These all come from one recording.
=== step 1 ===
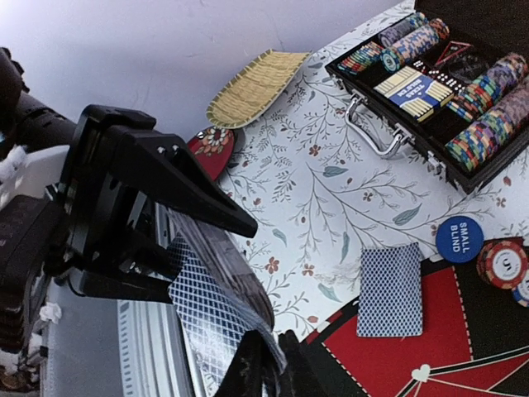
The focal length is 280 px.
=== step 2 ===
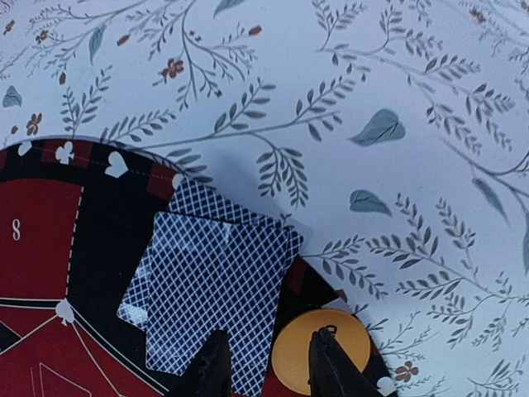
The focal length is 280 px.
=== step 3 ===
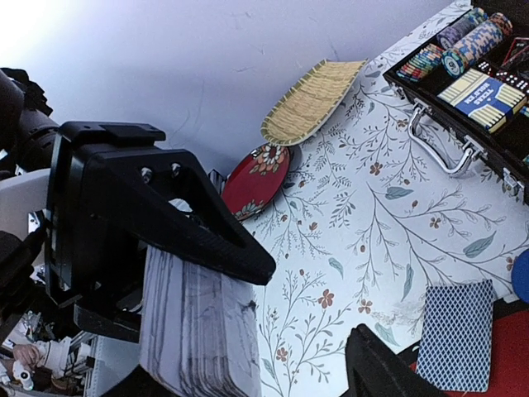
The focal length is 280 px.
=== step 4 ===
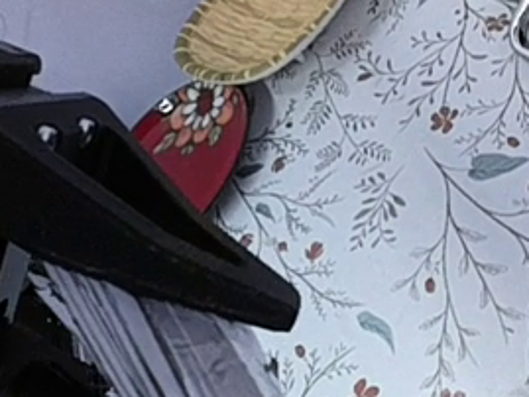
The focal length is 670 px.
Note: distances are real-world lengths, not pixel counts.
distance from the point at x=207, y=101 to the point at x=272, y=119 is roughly 0.069 meters
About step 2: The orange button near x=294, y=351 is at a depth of 0.122 meters.
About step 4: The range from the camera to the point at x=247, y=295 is 0.134 meters.
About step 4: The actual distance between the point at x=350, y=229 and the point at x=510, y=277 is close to 0.103 meters.
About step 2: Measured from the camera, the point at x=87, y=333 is 0.127 meters away.
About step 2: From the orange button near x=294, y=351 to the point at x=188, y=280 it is 0.061 meters.
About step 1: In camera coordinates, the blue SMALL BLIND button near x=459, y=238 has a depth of 0.217 meters.
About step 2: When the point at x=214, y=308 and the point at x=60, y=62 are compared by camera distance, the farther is the point at x=60, y=62.
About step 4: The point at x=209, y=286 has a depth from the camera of 0.131 meters.
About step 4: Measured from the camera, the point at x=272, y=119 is 0.471 meters away.
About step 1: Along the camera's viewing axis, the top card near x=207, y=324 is 0.109 meters out.
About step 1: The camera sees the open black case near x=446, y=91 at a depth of 0.270 meters.
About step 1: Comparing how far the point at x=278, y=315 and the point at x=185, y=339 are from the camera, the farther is the point at x=185, y=339.
